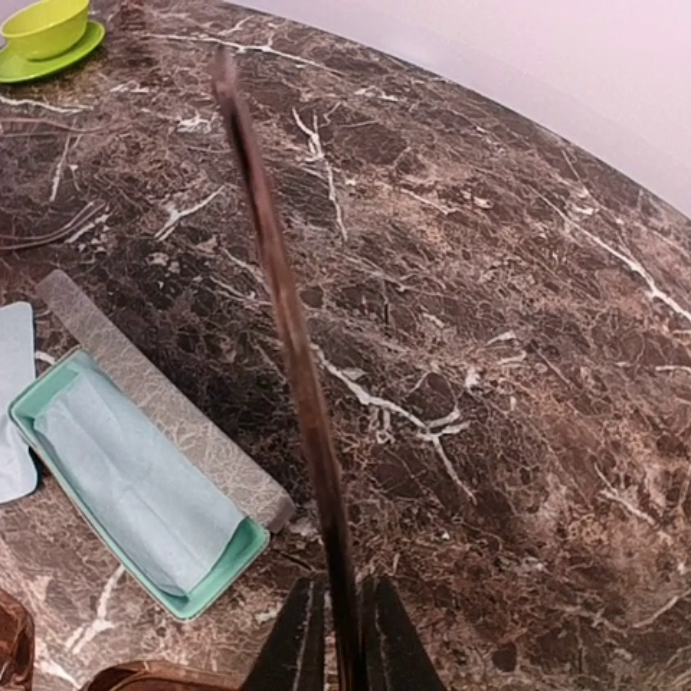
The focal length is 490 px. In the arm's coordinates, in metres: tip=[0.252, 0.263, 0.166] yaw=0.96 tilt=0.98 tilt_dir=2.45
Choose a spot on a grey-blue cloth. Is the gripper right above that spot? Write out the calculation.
Grey-blue cloth: at (172, 521)
Going straight down, the gripper lands at: (303, 604)
Gap right in the picture ≈ -0.070 m
Gap up in the picture ≈ 0.039 m
Picture right, in the arm's axes = (cos(yaw), sin(yaw)) = (cos(0.96), sin(0.96)) = (0.574, 0.819)
Picture up, in the arm's axes = (-sin(yaw), cos(yaw)) = (-0.819, 0.574)
Move = gap right × picture right + gap up × picture up = -0.070 × (0.574, 0.819) + 0.039 × (-0.819, 0.574) = (-0.072, -0.035) m
Target = tip + move = (0.252, 0.263) + (-0.072, -0.035) = (0.180, 0.228) m
Length of the move = √((-0.072)² + (-0.035)²) = 0.080 m
Lined up (within 0.02 m)? 0.080 ≥ 0.02, so no
